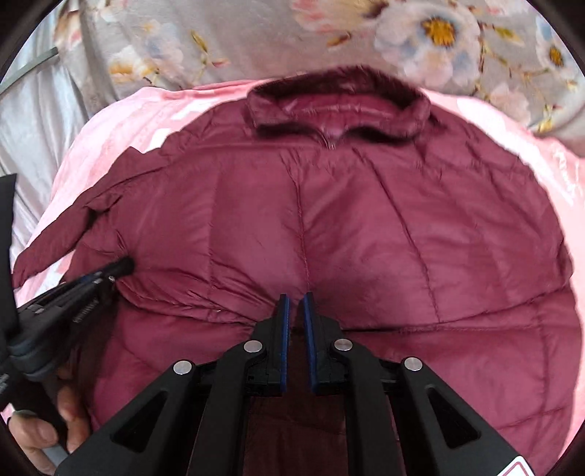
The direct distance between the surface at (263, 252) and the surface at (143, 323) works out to 10.1 centimetres.
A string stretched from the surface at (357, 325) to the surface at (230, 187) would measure 15.2 centimetres.
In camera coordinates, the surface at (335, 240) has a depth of 14.5 centimetres.
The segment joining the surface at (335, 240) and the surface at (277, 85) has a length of 25.0 centimetres.
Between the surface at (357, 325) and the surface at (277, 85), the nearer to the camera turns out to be the surface at (357, 325).
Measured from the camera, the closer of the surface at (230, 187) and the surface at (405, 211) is the surface at (405, 211).
